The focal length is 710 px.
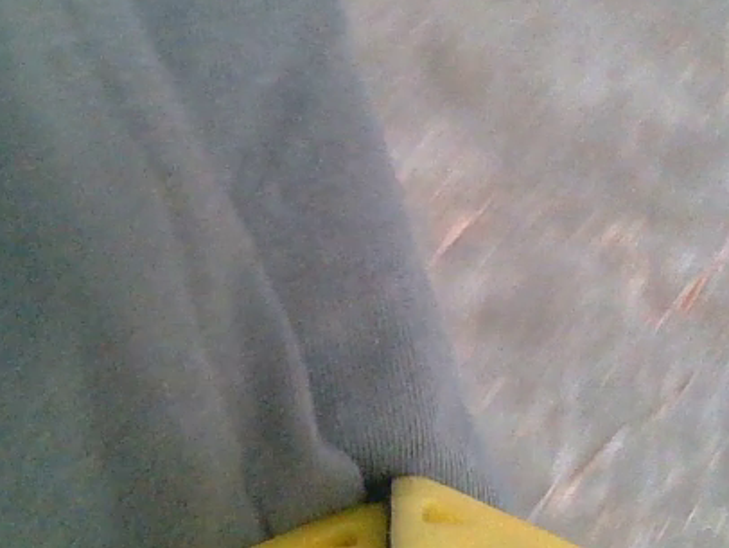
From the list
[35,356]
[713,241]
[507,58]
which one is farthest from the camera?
[713,241]

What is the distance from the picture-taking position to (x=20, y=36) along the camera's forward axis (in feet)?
0.24

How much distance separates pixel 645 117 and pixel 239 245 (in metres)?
0.09

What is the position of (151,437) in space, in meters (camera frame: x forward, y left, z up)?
(0.078, 0.023, -0.018)

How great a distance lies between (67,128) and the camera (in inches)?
2.93

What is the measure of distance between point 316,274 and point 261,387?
0.02 meters

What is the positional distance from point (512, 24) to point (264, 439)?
7.8cm

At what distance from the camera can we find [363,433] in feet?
0.30

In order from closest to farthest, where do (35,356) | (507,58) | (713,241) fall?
(35,356), (507,58), (713,241)

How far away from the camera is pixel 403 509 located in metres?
0.08

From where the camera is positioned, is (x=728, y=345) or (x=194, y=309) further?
(x=728, y=345)

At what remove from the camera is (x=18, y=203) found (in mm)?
71

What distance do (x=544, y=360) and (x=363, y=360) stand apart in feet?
0.14

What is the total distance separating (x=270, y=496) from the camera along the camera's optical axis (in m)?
0.09

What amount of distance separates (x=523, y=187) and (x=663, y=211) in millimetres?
41

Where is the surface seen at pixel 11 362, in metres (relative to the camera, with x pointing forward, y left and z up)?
(0.071, 0.035, -0.009)

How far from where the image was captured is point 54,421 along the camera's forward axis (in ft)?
0.24

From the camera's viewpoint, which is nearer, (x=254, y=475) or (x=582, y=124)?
(x=254, y=475)

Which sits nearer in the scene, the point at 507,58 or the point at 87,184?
the point at 87,184

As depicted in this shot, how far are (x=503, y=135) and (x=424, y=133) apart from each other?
0.02 m

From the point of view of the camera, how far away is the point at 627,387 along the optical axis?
0.14 m

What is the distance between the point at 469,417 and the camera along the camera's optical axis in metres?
0.11

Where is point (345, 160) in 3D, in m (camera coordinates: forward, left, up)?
(0.095, 0.003, 0.015)
